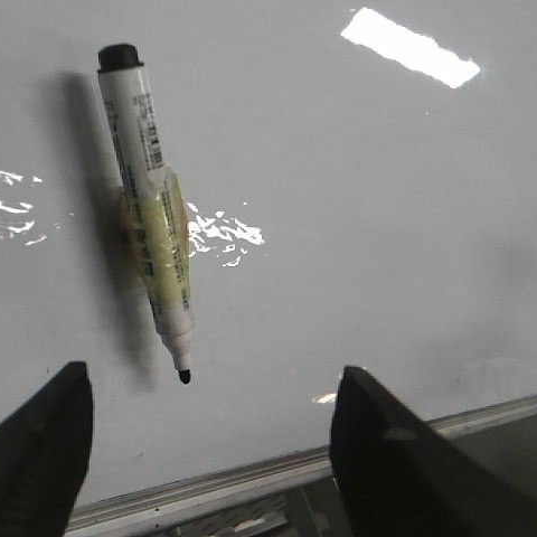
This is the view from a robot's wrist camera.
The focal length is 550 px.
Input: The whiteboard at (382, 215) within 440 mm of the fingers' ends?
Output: Yes.
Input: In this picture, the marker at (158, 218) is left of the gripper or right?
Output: Left.
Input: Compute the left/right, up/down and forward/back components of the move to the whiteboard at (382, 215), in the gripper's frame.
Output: 0.098 m to the right, 0.024 m down, 0.207 m forward.
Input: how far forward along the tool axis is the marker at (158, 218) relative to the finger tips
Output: 0.087 m.
